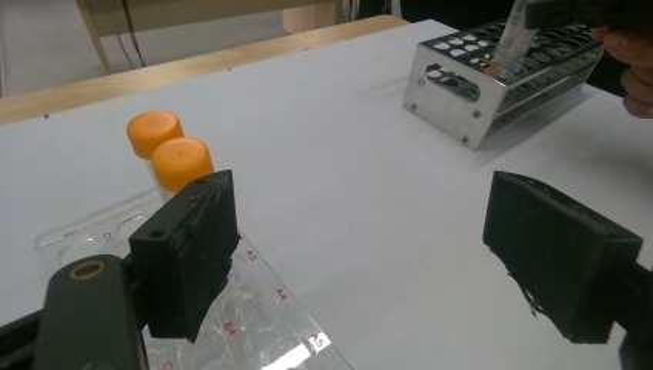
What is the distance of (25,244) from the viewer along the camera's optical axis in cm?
22.9

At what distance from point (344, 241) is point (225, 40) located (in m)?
2.179

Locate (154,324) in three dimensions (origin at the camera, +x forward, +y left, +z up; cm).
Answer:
(6.8, 3.5, -2.8)

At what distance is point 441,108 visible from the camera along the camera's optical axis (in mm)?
347

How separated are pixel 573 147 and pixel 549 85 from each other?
71 millimetres

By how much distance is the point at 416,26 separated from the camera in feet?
1.892

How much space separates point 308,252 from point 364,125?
0.558 feet

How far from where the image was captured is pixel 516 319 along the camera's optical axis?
213mm

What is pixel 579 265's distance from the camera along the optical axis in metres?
0.067

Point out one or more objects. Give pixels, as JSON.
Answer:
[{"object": "clear well plate", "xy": [262, 324]}]

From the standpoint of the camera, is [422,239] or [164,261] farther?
[422,239]

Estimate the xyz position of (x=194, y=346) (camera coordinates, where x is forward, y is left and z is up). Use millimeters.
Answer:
(126, 50, -61)

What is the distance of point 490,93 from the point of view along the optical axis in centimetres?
29.9

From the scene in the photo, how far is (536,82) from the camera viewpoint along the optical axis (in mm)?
334

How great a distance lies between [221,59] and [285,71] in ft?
0.400

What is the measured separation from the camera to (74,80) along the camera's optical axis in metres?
1.659

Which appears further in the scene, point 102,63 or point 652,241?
point 102,63

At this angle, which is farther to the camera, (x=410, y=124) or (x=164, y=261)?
(x=410, y=124)
